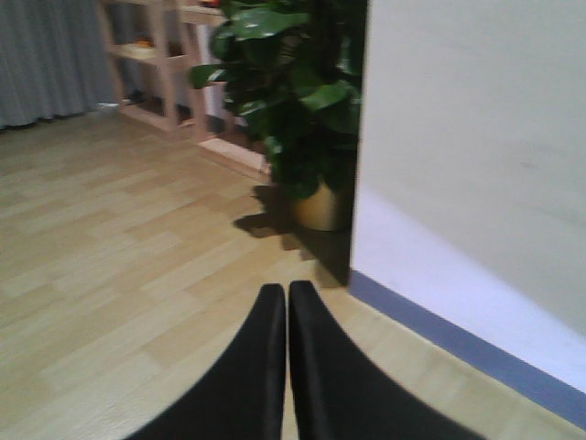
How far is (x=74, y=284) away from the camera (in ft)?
5.191

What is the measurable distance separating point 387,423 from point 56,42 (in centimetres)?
341.1

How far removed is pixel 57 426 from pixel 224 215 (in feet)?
3.479

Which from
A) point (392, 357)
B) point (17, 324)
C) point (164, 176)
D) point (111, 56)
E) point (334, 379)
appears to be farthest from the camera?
point (111, 56)

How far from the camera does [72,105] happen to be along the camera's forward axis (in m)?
3.156

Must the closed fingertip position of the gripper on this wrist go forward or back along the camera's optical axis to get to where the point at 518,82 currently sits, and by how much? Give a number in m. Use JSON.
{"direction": "forward", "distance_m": 0.823}

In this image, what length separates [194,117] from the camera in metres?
2.581

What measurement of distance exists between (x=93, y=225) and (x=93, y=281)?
40.0 centimetres

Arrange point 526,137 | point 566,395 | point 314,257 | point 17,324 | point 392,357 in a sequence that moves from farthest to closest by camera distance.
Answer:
point 314,257 > point 17,324 > point 392,357 > point 566,395 > point 526,137

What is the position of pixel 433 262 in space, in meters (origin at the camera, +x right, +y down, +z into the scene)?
(0.417, 0.172, 1.258)

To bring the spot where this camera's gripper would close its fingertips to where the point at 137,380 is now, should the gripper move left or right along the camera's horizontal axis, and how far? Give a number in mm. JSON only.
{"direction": "left", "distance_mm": 390}

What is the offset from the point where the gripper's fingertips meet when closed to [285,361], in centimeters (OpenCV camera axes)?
(0.0, 0.4, -2.5)

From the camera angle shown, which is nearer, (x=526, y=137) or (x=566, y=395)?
(x=526, y=137)

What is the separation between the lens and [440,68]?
1051 millimetres

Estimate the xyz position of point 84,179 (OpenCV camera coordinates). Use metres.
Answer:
(-1.009, -0.109, 2.321)

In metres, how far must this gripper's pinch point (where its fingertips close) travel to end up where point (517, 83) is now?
0.996

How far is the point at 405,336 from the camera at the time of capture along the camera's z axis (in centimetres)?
137.5

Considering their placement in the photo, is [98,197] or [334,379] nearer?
[334,379]

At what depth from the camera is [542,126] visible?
94.0 centimetres

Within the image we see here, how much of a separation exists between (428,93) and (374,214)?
402mm

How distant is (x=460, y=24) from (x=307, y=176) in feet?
2.561

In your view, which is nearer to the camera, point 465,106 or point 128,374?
point 465,106

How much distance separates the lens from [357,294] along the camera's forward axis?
152.4 centimetres

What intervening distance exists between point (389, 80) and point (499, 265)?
533mm

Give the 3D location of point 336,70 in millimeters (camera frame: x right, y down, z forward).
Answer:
(165, -402, 1399)

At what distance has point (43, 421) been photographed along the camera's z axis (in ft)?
3.664

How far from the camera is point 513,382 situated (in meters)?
1.210
